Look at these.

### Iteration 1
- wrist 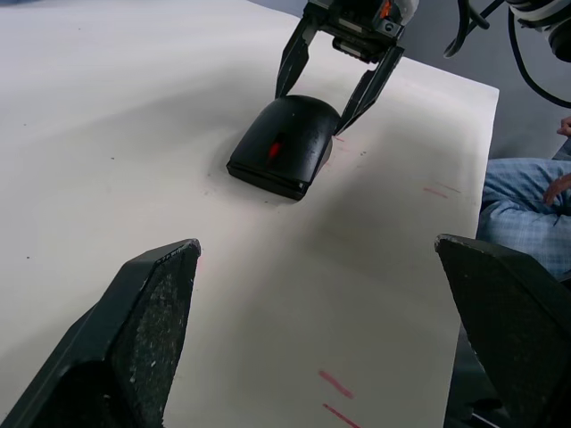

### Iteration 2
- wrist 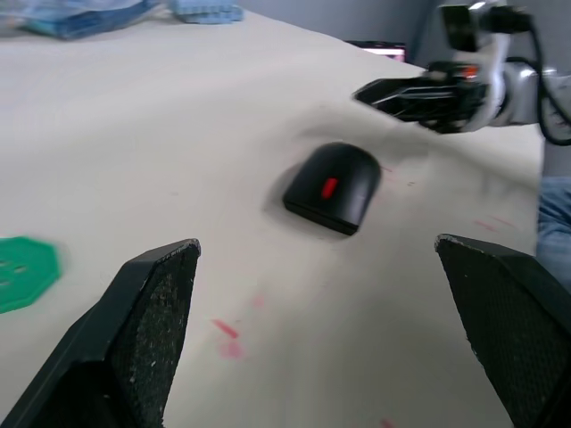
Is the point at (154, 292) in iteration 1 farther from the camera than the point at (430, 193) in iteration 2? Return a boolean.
false
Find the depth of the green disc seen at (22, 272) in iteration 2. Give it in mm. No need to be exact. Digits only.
164
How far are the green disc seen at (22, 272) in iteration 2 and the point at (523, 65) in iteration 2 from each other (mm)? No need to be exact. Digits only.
424
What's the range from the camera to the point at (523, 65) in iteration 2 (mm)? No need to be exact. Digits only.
332
